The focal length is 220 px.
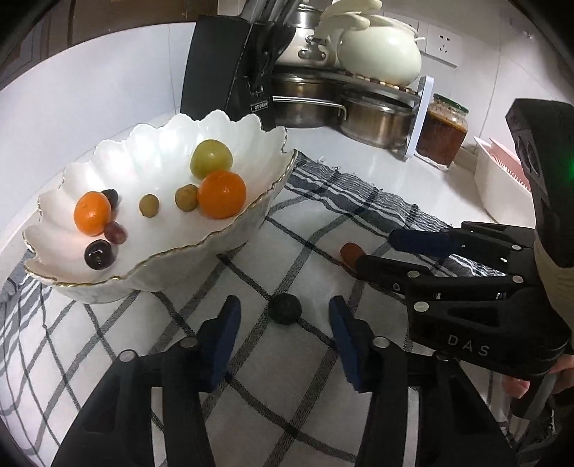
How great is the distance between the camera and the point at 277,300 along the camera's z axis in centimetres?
14.0

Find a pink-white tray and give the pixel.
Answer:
(499,180)

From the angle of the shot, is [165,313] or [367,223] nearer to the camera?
[165,313]

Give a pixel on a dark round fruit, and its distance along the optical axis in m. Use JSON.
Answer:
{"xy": [285, 309], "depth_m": 0.136}

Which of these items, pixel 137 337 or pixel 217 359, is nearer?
pixel 217 359

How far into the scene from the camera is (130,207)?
205mm

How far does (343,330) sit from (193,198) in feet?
0.56

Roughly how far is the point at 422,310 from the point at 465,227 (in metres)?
0.10

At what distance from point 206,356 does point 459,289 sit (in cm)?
11.2

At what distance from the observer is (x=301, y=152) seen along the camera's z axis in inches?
12.60

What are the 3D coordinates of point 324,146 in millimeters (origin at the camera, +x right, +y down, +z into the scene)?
(70, -167, 346)

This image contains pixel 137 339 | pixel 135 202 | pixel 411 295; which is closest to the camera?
pixel 411 295

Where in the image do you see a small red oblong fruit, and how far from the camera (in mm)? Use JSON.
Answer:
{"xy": [351, 252], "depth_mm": 173}

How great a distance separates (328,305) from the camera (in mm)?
152

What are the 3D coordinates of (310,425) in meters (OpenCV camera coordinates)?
(0.015, 0.105, 0.096)

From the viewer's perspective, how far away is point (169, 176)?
246 millimetres

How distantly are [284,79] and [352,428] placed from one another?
0.47 meters

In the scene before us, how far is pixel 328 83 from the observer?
33.6 cm

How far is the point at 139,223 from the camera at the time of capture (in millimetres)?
190

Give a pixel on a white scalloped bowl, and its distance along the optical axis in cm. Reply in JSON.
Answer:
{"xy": [251, 151], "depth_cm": 23.0}

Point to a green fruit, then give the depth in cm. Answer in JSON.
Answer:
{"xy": [211, 159], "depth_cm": 20.8}

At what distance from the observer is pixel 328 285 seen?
0.537 feet
